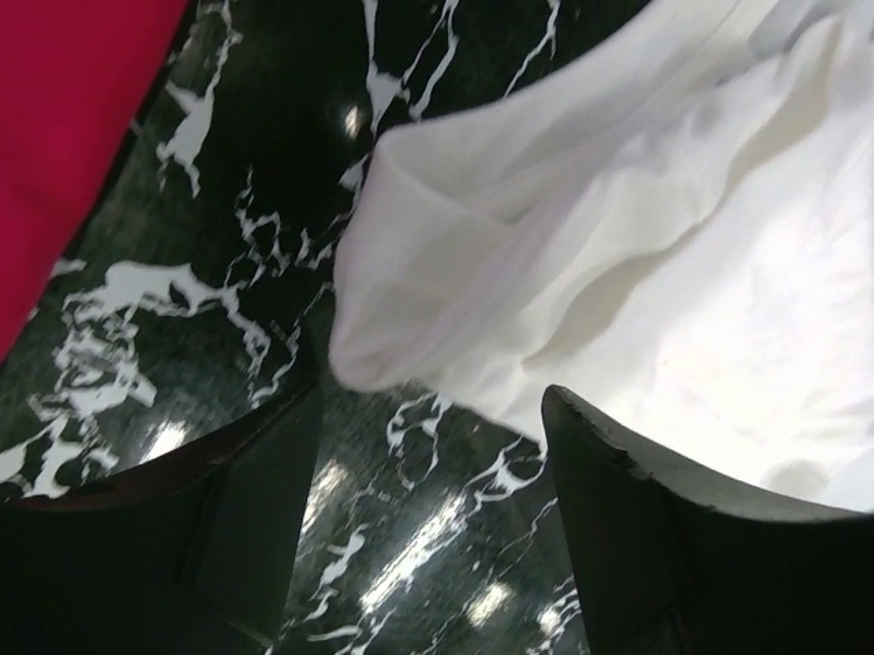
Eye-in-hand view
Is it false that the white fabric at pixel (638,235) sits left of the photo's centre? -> Yes.
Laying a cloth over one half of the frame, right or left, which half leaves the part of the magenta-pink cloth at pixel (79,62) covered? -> Left.
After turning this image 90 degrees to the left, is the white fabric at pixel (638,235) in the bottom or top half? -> Top.
